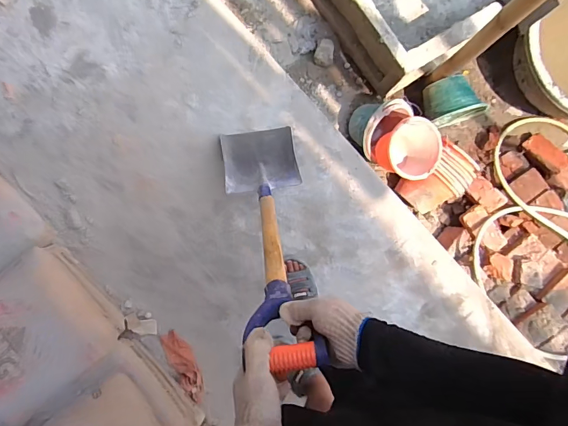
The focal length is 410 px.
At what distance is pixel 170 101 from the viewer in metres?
1.39

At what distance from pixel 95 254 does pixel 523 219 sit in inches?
68.36

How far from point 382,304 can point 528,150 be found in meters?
1.02

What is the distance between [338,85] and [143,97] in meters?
0.86

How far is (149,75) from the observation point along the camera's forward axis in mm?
1395

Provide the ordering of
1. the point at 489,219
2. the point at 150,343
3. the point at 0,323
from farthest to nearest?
the point at 489,219, the point at 150,343, the point at 0,323

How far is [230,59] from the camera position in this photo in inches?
54.96

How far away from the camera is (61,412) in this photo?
108.0 centimetres

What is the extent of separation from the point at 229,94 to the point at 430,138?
2.672 ft

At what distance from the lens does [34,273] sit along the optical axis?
112.1 centimetres

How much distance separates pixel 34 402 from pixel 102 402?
0.725 feet

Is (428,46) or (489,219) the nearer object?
(428,46)

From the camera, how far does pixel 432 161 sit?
64.11 inches

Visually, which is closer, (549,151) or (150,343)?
(150,343)

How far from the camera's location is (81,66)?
4.544 ft

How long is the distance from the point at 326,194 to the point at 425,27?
3.030 feet

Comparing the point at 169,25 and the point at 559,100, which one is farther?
the point at 559,100

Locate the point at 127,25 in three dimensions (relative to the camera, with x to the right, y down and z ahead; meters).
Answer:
(-0.550, -0.660, 1.388)

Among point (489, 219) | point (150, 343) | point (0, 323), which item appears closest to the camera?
point (0, 323)

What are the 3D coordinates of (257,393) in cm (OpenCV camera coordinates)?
(-3.2, 21.5, 49.3)

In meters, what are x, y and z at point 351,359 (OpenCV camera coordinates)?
(0.084, 0.184, 0.521)

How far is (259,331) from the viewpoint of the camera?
0.53 meters

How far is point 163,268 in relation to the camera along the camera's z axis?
1.38m
